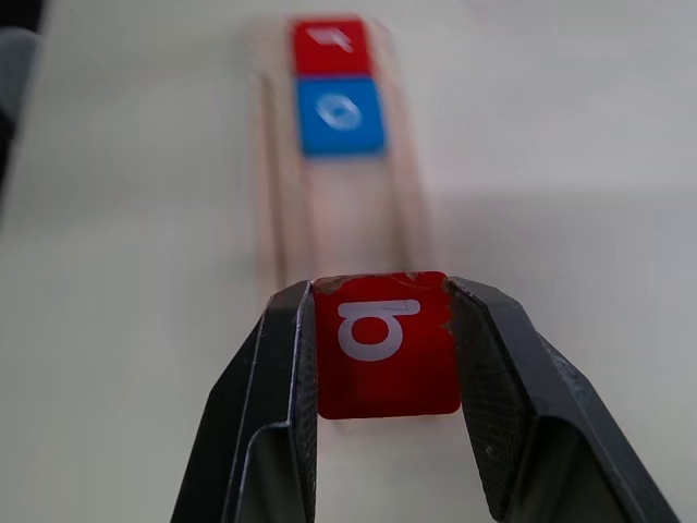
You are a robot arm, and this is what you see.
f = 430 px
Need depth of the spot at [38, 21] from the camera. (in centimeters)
~17.5 centimeters

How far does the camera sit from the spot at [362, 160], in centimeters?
~15.7 centimeters

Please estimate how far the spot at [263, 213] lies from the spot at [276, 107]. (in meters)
~0.043 meters

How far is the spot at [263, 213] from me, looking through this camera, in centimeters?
~15.3 centimeters

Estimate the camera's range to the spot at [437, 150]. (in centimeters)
~16.5 centimeters

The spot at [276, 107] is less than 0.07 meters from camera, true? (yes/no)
no

